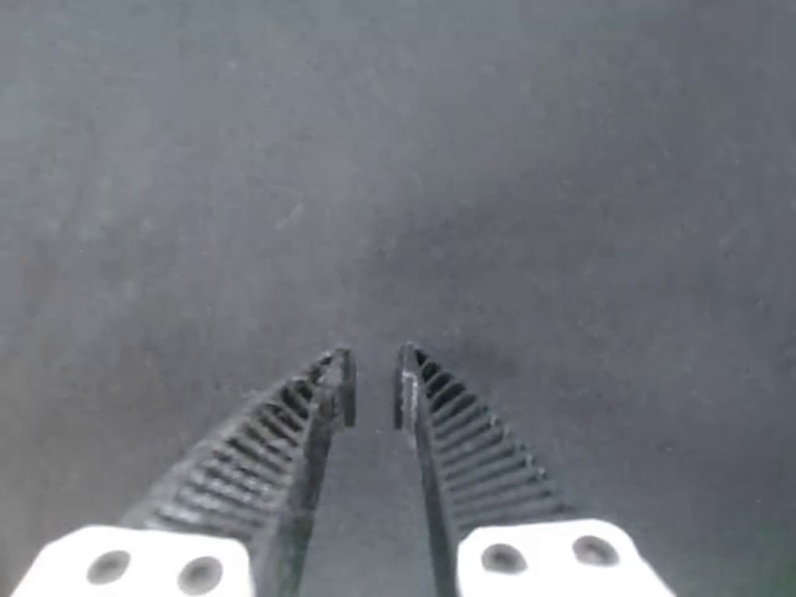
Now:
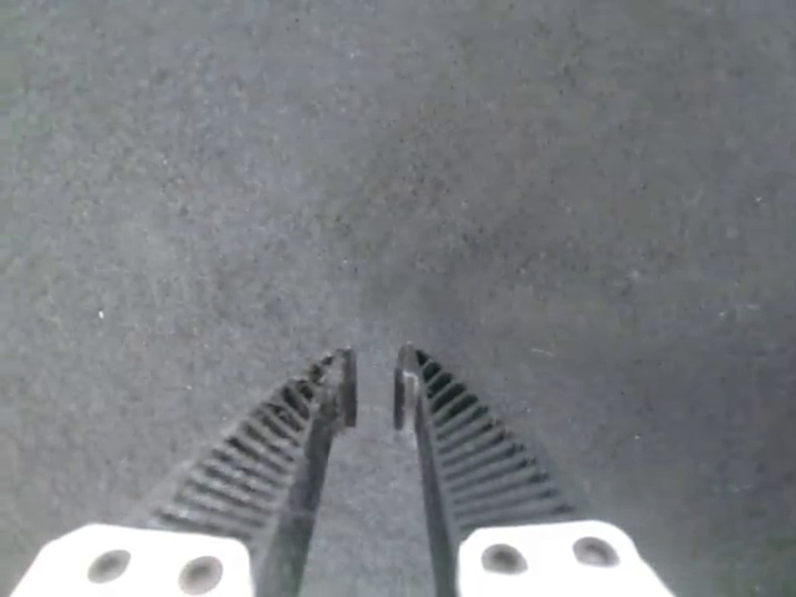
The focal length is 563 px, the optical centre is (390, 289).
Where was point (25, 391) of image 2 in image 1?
[154, 280]
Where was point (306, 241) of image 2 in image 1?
[512, 226]
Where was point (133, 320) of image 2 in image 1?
[303, 245]
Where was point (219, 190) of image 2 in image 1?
[442, 146]
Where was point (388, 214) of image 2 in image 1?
[604, 226]
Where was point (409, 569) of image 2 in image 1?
hidden
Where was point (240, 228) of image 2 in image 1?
[450, 190]
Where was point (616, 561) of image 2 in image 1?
on the gripper
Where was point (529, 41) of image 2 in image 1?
out of view
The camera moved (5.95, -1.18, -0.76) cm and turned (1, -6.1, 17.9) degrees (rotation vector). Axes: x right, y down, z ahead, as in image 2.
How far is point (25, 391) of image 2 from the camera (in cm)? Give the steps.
In image 1: (154, 280)
Lens distortion: small
Without the rotation = (154, 280) rotated by (-1, 6.1, -17.9) degrees = (230, 351)
Disparity in x = 230 - 25 = 205 px
Pixels from centre = 230 - 390 = -160 px
Depth = (focal length × move right - pixels from centre × move ahead) / disparity = (563 × 5.95 - (-160) × (-0.76)) / 205 = (3349.85 - 121.6) / 205 = 3228.25 / 205 = 15.7 cm
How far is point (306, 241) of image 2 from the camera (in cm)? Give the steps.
In image 1: (512, 226)
Lens distortion: small
Without the rotation = (512, 226) rotated by (-1, 6.1, -17.9) degrees = (550, 189)
Disparity in x = 550 - 306 = 244 px
Pixels from centre = 550 - 390 = 160 px
Depth = (focal length × move right - pixels from centre × move ahead) / disparity = (563 × 5.95 - 160 × (-0.76)) / 244 = (3349.85 - (-121.6)) / 244 = 3471.45 / 244 = 14.2 cm
